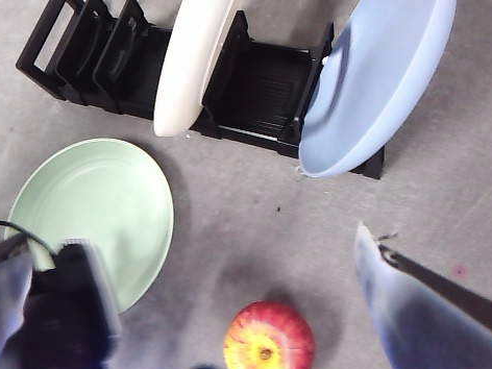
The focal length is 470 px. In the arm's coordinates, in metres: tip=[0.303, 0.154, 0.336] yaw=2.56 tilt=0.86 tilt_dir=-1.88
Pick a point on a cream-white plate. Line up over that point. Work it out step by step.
Cream-white plate: at (204, 24)
Where the gripper would land: (295, 334)
Error right in the image ≈ -0.035 m
Error up in the image ≈ 0.201 m
Image right, in the arm's axes = (cos(yaw), sin(yaw)) = (cos(2.56), sin(2.56)) = (-0.836, 0.549)
Image up, in the arm's axes = (-sin(yaw), cos(yaw)) = (-0.549, -0.836)
Move = error right × image right + error up × image up = -0.035 × (-0.836, 0.549) + 0.201 × (-0.549, -0.836) = (-0.081, -0.187) m
Target = tip + move = (0.303, 0.154) + (-0.081, -0.187) = (0.222, -0.033) m
Length of the move = √((-0.081)² + (-0.187)²) = 0.204 m
Already lined up (within 0.02 m)? 0.204 ≥ 0.02, so no
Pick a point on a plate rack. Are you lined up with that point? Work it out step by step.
Plate rack: at (127, 65)
Where the gripper would land: (295, 334)
Error right in the image ≈ -0.173 m
Error up in the image ≈ 0.303 m
Image right, in the arm's axes = (cos(yaw), sin(yaw)) = (cos(2.56), sin(2.56)) = (-0.836, 0.549)
Image up, in the arm's axes = (-sin(yaw), cos(yaw)) = (-0.549, -0.836)
Move = error right × image right + error up × image up = -0.173 × (-0.836, 0.549) + 0.303 × (-0.549, -0.836) = (-0.022, -0.348) m
Target = tip + move = (0.303, 0.154) + (-0.022, -0.348) = (0.281, -0.194) m
Length of the move = √((-0.022)² + (-0.348)²) = 0.349 m
Lined up (within 0.02 m)? 0.349 ≥ 0.02, so no
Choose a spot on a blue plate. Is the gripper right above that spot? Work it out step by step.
Blue plate: at (383, 54)
Where the gripper would land: (295, 334)
Error right in the image ≈ 0.094 m
Error up in the image ≈ 0.220 m
Image right, in the arm's axes = (cos(yaw), sin(yaw)) = (cos(2.56), sin(2.56)) = (-0.836, 0.549)
Image up, in the arm's axes = (-sin(yaw), cos(yaw)) = (-0.549, -0.836)
Move = error right × image right + error up × image up = 0.094 × (-0.836, 0.549) + 0.220 × (-0.549, -0.836) = (-0.199, -0.132) m
Target = tip + move = (0.303, 0.154) + (-0.199, -0.132) = (0.104, 0.022) m
Length of the move = √((-0.199)² + (-0.132)²) = 0.239 m
Lined up (within 0.02 m)? 0.239 ≥ 0.02, so no
